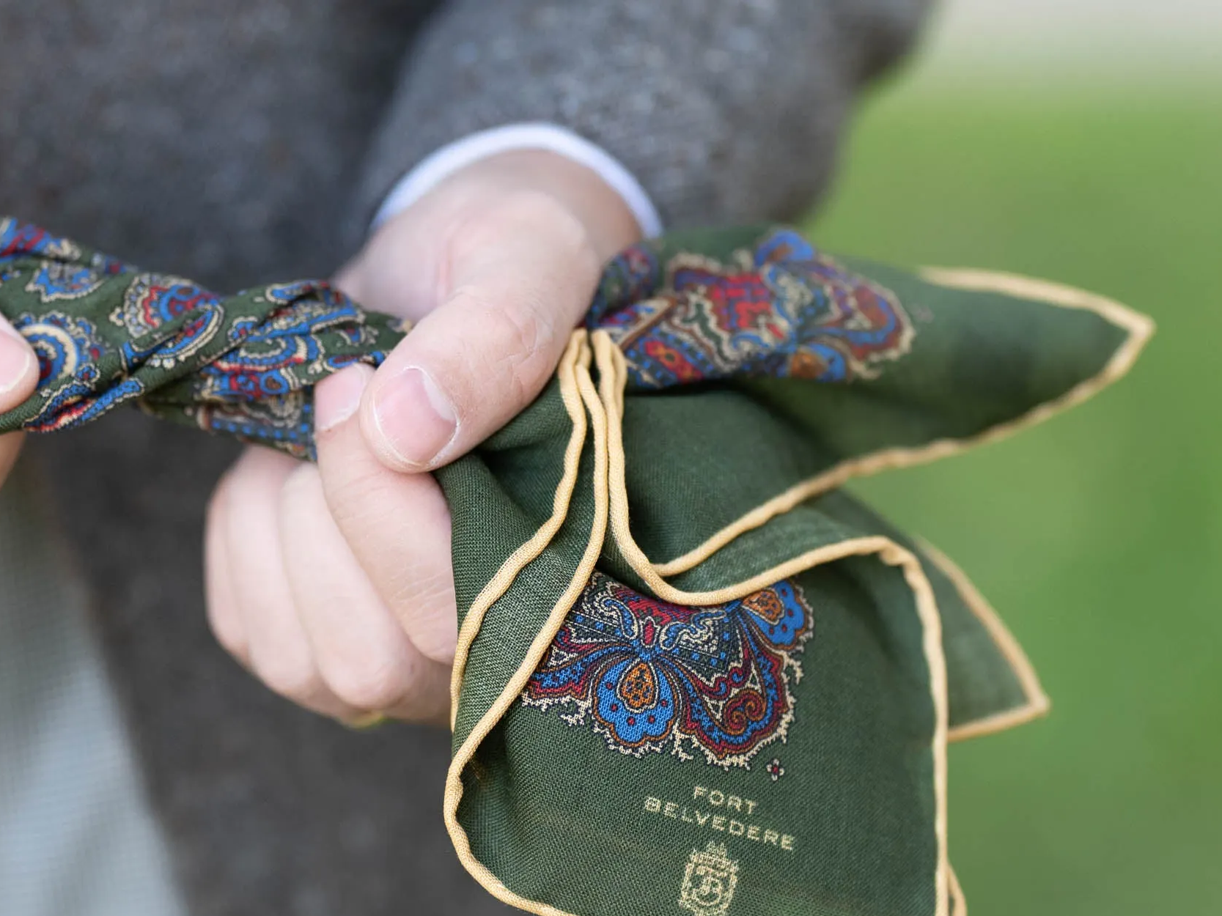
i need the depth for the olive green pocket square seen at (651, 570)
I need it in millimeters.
449
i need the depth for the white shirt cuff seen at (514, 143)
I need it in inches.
21.6
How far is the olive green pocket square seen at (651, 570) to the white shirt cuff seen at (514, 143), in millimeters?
146
